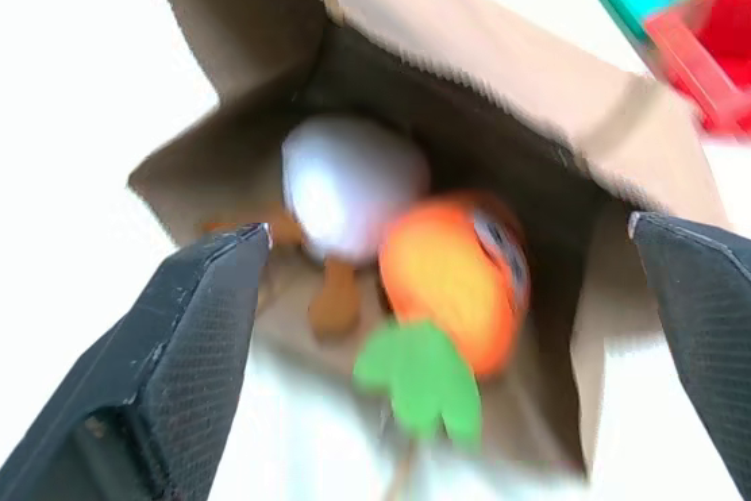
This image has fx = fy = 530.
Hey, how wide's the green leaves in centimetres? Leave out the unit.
2.8
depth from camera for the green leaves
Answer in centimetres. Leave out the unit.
17.0
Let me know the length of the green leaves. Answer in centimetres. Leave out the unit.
4.7
